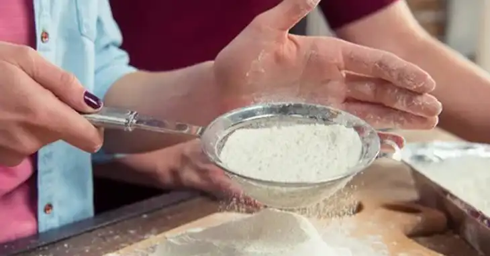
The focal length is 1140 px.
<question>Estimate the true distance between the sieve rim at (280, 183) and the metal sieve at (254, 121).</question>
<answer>4.1 inches.</answer>
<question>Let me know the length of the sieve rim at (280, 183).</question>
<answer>5.5 inches.</answer>
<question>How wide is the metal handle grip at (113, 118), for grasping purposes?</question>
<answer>0.6 inches.</answer>
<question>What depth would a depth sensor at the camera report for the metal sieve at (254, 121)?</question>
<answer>37.6 inches.</answer>
